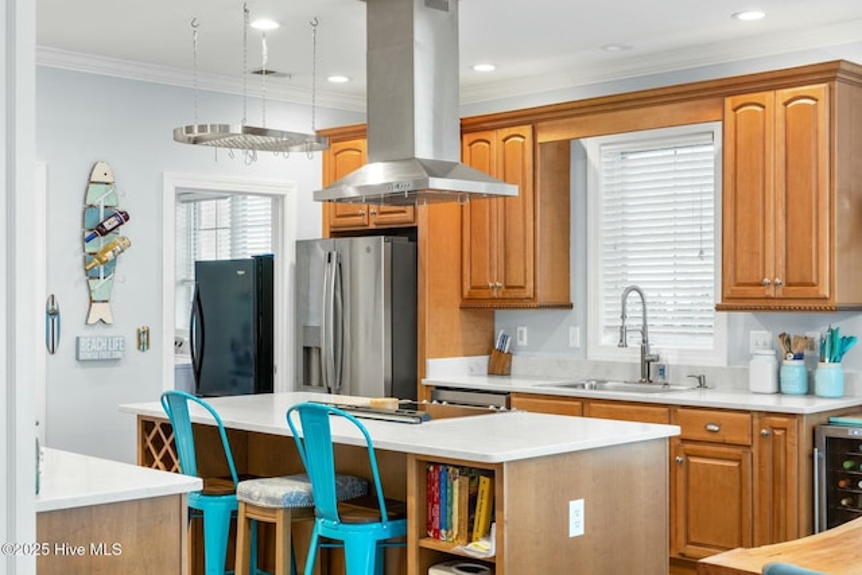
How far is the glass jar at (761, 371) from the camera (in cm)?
510.2
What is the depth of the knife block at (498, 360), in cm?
644.9
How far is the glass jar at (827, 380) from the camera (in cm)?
487.9
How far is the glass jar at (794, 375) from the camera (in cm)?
500.4
